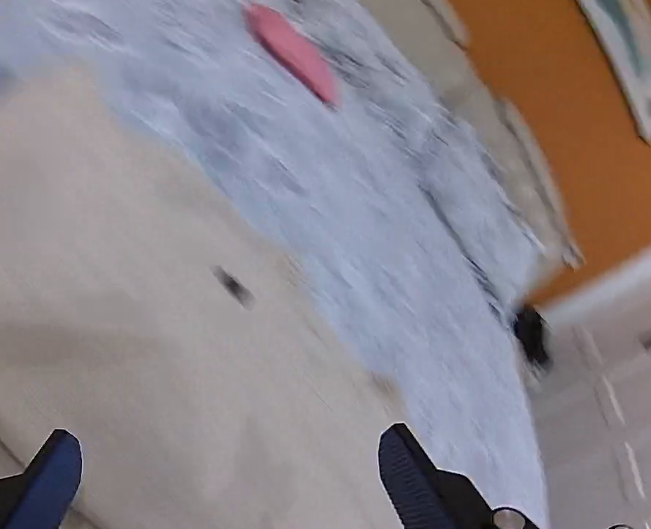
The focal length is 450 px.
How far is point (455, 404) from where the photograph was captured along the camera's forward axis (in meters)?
0.63

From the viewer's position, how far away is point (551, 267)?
1.90m

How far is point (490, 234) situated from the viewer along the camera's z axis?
143.1 centimetres

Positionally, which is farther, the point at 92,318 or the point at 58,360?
the point at 92,318

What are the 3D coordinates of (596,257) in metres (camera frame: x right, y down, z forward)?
(1.475, -0.072, 2.116)

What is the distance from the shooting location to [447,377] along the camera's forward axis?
65.8cm

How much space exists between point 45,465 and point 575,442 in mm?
2240

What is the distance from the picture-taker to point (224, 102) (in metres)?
0.46

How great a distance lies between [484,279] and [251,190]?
3.949ft

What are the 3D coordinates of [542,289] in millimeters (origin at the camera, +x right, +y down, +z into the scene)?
(1189, 108, 2253)

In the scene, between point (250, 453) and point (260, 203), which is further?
point (260, 203)

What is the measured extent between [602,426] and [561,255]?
80.9 cm

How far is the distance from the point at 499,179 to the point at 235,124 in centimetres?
132.9

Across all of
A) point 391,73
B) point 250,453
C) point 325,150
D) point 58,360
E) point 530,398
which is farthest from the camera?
point 530,398

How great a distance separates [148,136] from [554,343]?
2.56m

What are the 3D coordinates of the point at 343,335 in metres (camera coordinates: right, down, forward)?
(0.018, 0.066, 0.421)

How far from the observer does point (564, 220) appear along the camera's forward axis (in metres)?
1.91

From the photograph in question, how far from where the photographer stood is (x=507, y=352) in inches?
52.81

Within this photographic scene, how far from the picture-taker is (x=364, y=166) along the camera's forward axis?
857 mm

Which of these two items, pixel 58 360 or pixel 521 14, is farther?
pixel 521 14

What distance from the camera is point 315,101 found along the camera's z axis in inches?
32.38

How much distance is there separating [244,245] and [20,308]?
18.9 cm

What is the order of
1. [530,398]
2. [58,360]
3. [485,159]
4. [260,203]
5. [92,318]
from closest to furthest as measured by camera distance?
[58,360]
[92,318]
[260,203]
[485,159]
[530,398]
